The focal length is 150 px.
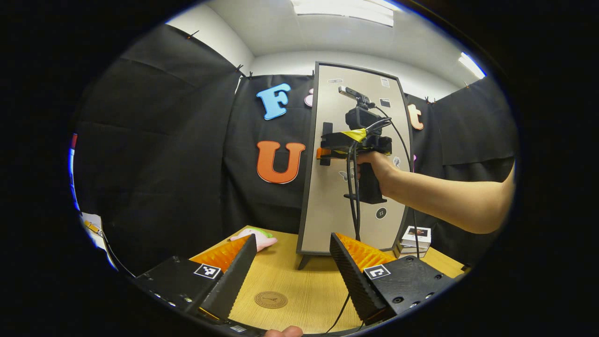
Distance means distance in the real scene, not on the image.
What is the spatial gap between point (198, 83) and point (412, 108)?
1571mm

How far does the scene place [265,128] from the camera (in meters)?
0.95

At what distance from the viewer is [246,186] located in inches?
36.20

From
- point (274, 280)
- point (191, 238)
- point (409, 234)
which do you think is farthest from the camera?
point (191, 238)

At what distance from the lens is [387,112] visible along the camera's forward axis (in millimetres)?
427

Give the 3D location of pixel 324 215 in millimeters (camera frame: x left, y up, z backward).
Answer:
(-82, -158, -438)

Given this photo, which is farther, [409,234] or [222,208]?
[222,208]

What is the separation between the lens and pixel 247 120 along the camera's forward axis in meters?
0.94

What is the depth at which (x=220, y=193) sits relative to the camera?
2.995 ft

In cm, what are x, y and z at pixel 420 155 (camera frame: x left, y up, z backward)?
(-94.2, 13.0, -86.6)

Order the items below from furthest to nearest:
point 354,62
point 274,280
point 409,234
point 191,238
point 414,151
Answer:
1. point 354,62
2. point 414,151
3. point 191,238
4. point 409,234
5. point 274,280

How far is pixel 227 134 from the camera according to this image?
3.011ft

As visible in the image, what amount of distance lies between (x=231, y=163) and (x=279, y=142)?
35.2 centimetres

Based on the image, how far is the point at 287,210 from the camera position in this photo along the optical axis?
2.903ft

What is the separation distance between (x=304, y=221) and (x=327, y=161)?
222 mm

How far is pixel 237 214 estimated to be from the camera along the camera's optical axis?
3.068 feet

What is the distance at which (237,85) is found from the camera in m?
0.91

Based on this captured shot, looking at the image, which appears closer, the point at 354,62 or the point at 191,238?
the point at 191,238

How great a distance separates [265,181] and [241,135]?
1.287 ft

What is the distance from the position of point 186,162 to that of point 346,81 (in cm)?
89.0

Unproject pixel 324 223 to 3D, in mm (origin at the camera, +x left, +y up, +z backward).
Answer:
(-83, -186, -437)

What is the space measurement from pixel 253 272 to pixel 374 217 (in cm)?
48.1

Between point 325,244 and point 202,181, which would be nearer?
point 325,244
